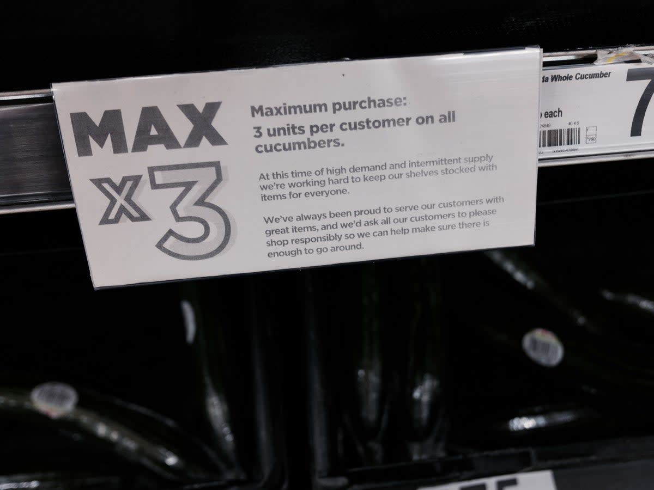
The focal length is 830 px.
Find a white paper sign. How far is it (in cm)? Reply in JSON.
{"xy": [301, 163], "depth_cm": 34.1}
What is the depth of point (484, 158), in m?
0.349
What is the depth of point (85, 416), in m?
0.494
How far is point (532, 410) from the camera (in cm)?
49.1
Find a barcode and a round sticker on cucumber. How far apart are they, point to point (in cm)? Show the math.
Barcode: pixel (559, 137), depth ≈ 35.8 cm
Round sticker on cucumber: pixel (54, 398), depth ≈ 50.3 cm
Difference across the image ≈ 30.2 cm
Depth difference = 50.3 − 35.8 = 14.5 cm
Straight-line distance = √(difference across the image² + depth difference²) = √(30.2² + 14.5²) = 33.5 cm
